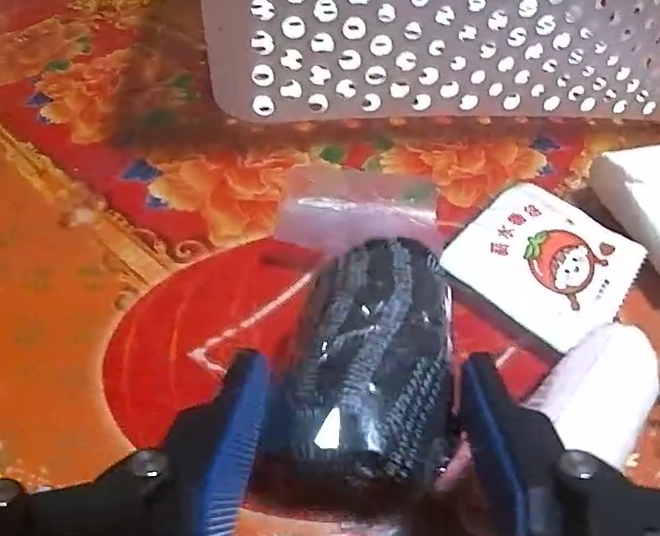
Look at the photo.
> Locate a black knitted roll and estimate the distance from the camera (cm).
column 373, row 370, 11.2 centimeters
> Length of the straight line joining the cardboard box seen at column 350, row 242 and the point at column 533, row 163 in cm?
not in view
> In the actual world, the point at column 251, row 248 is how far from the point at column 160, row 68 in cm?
15.2 centimeters
